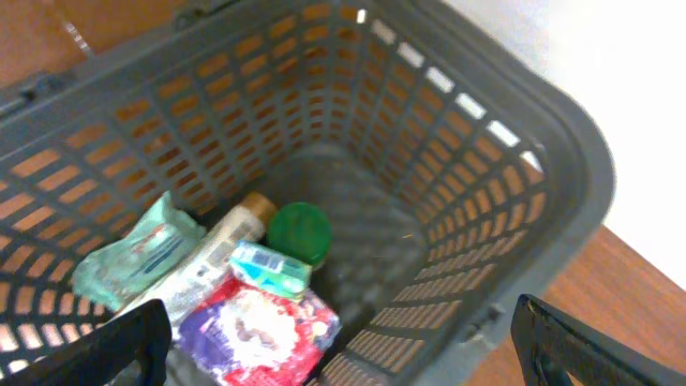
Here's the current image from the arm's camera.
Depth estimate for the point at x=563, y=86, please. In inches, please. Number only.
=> 17.7
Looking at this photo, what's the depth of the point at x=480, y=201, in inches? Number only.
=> 13.3
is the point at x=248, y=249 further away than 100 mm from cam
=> yes
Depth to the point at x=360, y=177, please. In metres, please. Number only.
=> 0.487
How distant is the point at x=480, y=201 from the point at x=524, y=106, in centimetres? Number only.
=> 11.0
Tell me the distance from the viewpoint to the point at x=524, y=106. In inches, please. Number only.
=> 10.0
